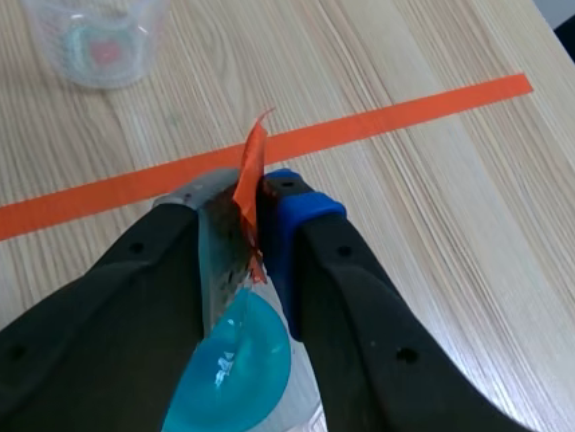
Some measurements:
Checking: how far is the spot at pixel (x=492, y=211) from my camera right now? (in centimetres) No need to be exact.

38 centimetres from the camera.

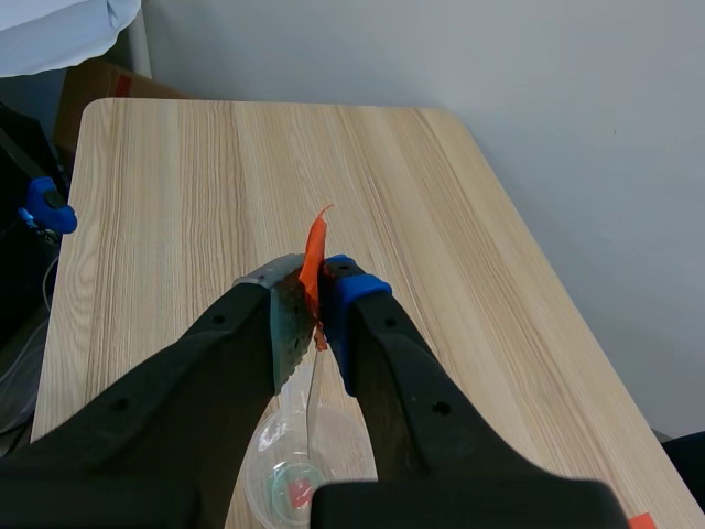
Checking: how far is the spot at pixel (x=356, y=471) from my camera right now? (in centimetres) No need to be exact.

38 centimetres from the camera.

